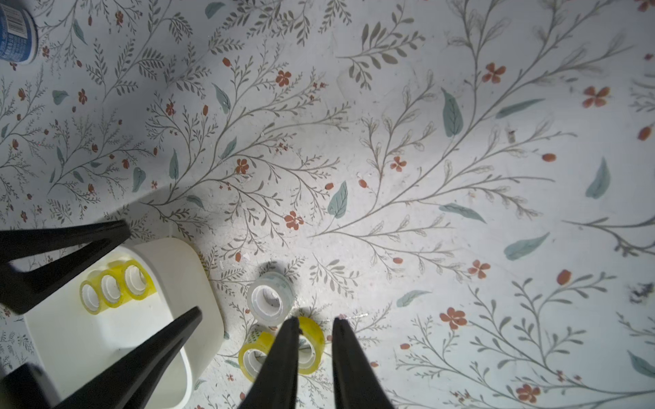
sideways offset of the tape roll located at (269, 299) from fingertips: 2.1 inches left
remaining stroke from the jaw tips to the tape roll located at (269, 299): 4.6 inches
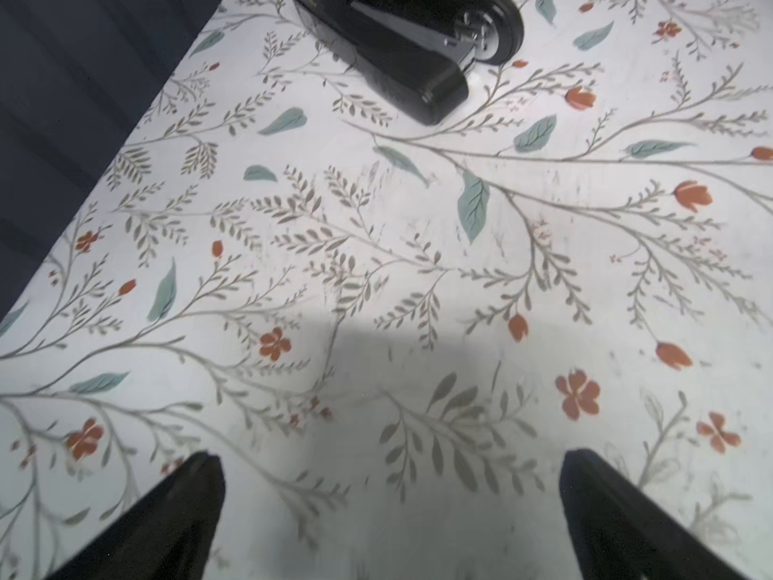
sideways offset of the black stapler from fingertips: 0.5 inches right
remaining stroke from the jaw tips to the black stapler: 7.6 inches
